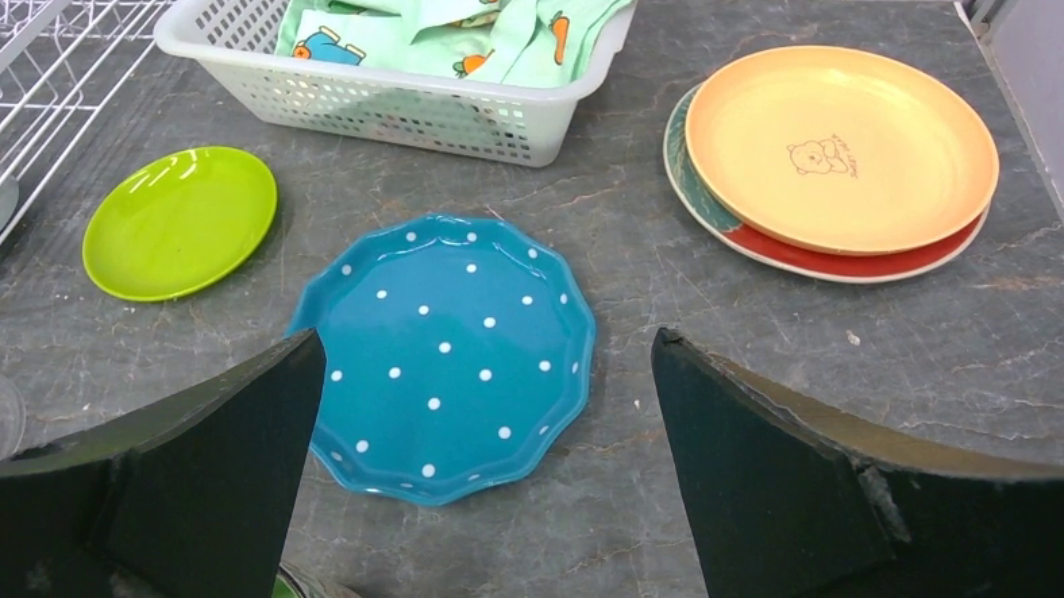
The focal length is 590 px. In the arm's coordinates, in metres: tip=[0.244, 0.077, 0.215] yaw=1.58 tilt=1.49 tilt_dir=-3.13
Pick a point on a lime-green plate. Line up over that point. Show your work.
Lime-green plate: at (178, 226)
Where the gripper would land: (525, 521)
Gap right in the picture ≈ -0.266 m
Gap up in the picture ≈ 0.222 m
Picture right, in the arm's axes = (cos(yaw), sin(yaw)) = (cos(1.58), sin(1.58)) = (-0.009, 1.000)
Picture up, in the arm's axes = (-sin(yaw), cos(yaw)) = (-1.000, -0.009)
Move = gap right × picture right + gap up × picture up = -0.266 × (-0.009, 1.000) + 0.222 × (-1.000, -0.009) = (-0.220, -0.268) m
Target = tip + move = (0.244, 0.077) + (-0.220, -0.268) = (0.024, -0.191) m
Distance to move = √((-0.220)² + (-0.268)²) = 0.347 m
Lined up already (within 0.02 m)? 0.347 ≥ 0.02, so no
